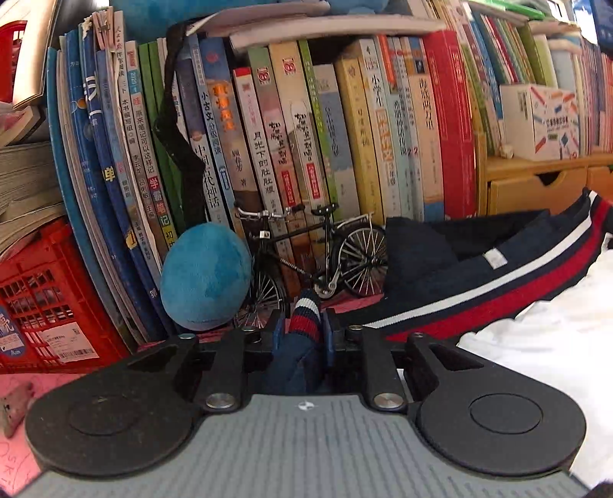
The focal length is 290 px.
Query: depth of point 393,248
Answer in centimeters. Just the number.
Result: 19.3
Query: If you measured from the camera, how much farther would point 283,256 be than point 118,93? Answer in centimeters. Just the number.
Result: 8.5
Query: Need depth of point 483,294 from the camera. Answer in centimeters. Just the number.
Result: 15.8
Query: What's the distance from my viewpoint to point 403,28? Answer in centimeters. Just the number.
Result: 18.2
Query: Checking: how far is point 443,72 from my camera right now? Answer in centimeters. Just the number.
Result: 19.7
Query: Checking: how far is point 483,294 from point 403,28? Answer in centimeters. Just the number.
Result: 22.3
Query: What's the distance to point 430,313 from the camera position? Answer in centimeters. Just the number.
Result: 16.1
